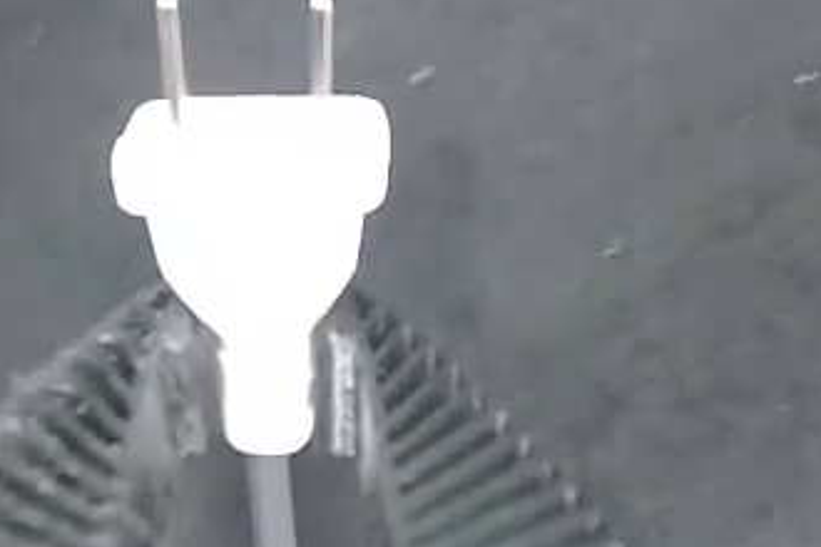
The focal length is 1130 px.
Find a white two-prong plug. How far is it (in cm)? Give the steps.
Position in the image: (252, 190)
Edge pixels: (111, 165), (360, 236)
Apparent size = sqrt((360 - 111)^2 + (236 - 165)^2) = 259 px
Real size ≈ 2.6 cm
Depth = focal length * real size / apparent size = 1130 * 2.6 / 259 = 11.3 cm
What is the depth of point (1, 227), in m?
0.15
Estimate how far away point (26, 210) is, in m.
0.15
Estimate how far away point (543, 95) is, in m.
0.16
